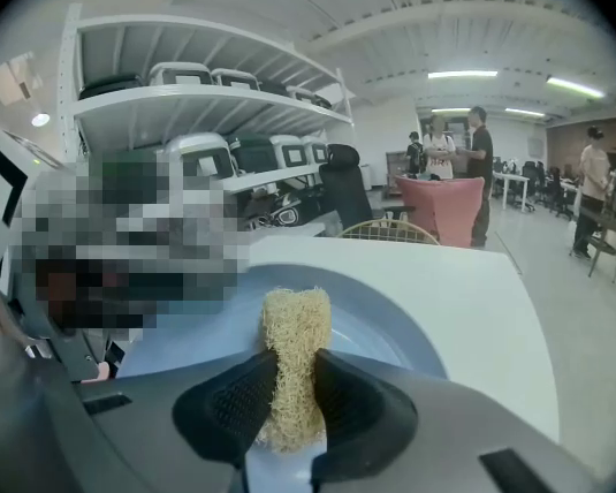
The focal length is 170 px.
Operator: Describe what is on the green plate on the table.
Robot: The plate is blue, not green, and a tan, rough-textured scrubber is held over it by the gripper.
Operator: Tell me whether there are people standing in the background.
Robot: Yes, several people are standing in the background.
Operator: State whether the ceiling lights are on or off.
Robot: They are on.
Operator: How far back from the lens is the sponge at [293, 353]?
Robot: About 9.3 cm
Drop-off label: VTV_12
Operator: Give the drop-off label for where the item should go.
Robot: VTV_12
